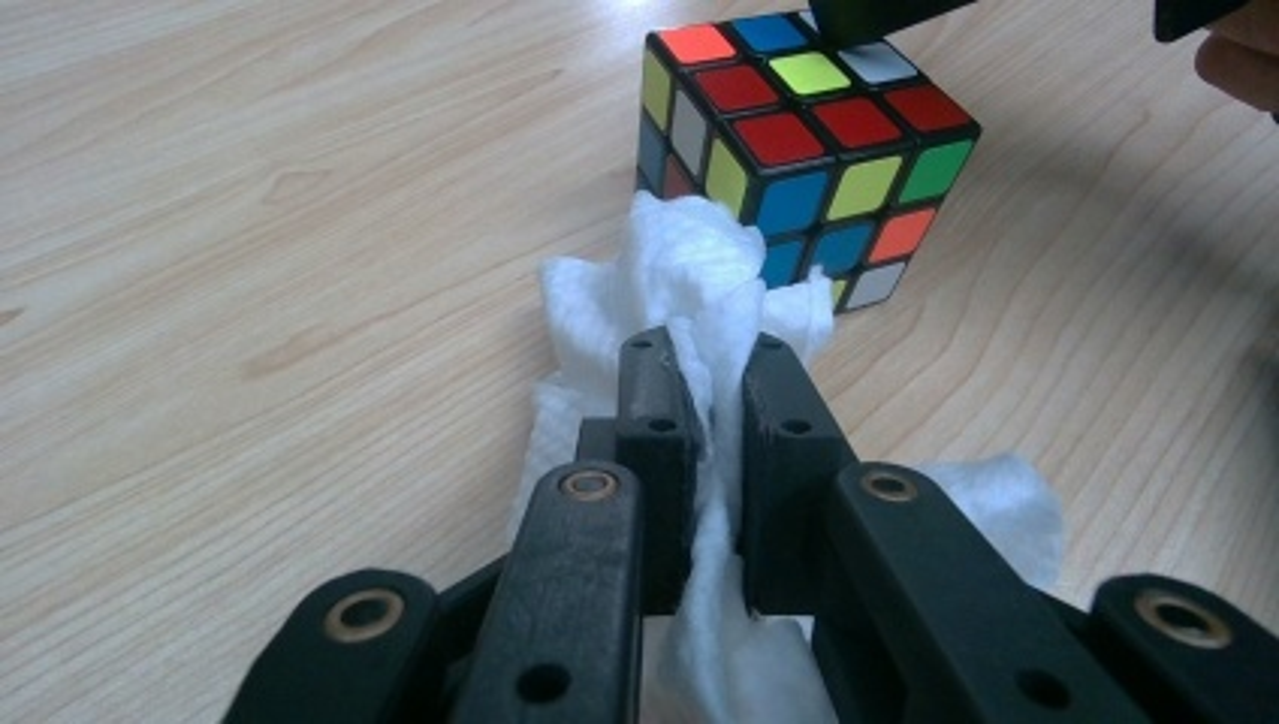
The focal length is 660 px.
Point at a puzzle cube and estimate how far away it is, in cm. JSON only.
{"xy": [797, 128], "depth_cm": 13.5}
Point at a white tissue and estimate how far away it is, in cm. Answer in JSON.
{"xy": [731, 668], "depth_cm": 8.1}
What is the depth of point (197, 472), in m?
0.14
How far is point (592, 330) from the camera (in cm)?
12.2
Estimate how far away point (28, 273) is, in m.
0.17
